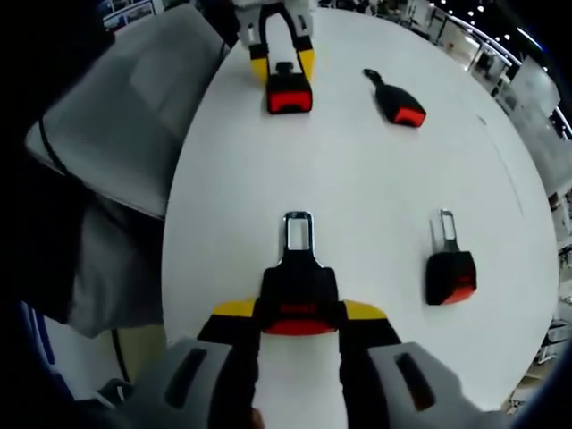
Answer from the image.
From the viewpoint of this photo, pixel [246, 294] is 0.130 metres away.
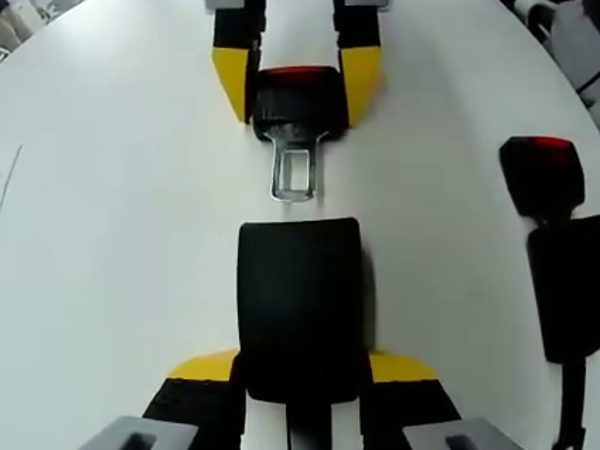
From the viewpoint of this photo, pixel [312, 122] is 0.150 metres away.
